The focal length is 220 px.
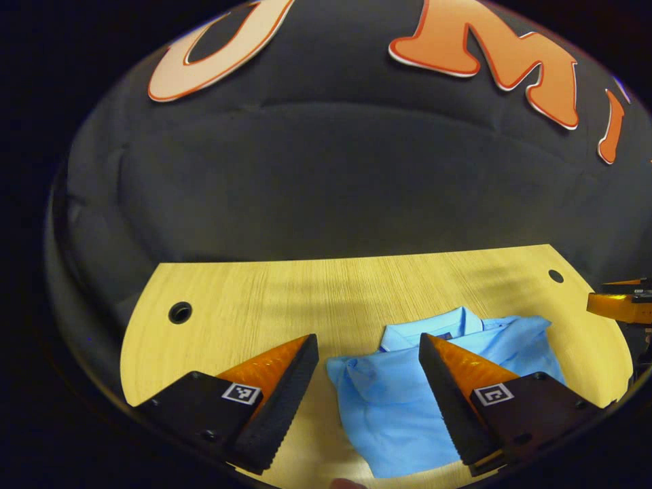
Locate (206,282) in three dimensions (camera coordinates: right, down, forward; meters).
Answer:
(-0.236, 0.081, 0.373)

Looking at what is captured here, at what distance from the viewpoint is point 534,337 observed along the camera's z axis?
0.193 metres

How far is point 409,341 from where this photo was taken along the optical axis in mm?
252

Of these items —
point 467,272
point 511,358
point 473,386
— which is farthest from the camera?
point 467,272

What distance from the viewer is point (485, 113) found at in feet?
0.562

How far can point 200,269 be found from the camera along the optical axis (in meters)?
0.404

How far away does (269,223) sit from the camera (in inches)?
13.57

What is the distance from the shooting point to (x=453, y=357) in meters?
0.093

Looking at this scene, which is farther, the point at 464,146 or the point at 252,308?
the point at 252,308

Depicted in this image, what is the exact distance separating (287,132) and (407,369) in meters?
0.362

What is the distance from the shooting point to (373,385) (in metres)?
0.200

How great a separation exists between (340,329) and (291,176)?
0.251 metres

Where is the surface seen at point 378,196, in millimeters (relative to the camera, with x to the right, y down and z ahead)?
(73, -79, 298)

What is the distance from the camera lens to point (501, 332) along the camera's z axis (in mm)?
228

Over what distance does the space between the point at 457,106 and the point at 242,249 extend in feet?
1.410

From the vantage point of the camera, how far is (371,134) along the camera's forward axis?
22.7 cm

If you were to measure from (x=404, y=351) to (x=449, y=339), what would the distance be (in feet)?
0.249

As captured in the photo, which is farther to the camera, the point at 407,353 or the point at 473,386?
the point at 407,353

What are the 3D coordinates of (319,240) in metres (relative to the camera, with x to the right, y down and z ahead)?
(-0.012, -0.009, 0.374)

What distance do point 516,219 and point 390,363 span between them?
39.6 cm

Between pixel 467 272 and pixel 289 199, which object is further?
pixel 467 272

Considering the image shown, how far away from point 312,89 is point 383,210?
0.221 metres

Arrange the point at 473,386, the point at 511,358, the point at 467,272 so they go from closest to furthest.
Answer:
1. the point at 473,386
2. the point at 511,358
3. the point at 467,272
